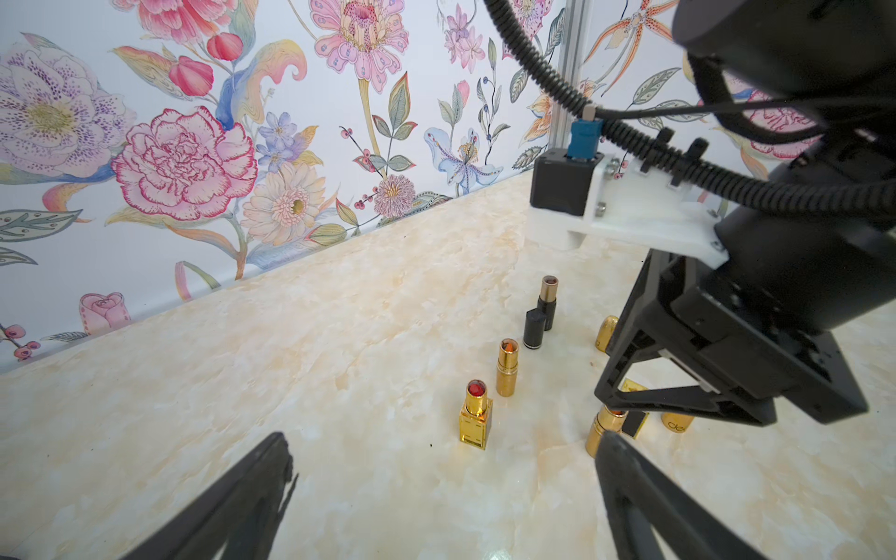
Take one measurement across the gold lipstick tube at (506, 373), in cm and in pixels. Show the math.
Physical size ≈ 5.7 cm
Edge pixels: (505, 396), (508, 338)
Size in the image = sqrt((508 - 505)^2 + (396 - 338)^2) = 58 px
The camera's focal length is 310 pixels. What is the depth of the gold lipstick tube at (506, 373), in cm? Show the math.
Depth = focal length * physical size / size in the image = 310 * 5.7 / 58 = 30.5 cm
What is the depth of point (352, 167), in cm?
54.8
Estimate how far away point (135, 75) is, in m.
0.356
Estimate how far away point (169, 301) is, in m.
0.468
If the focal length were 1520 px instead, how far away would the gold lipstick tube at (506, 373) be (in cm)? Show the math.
Depth = focal length * physical size / size in the image = 1520 * 5.7 / 58 = 149.4 cm
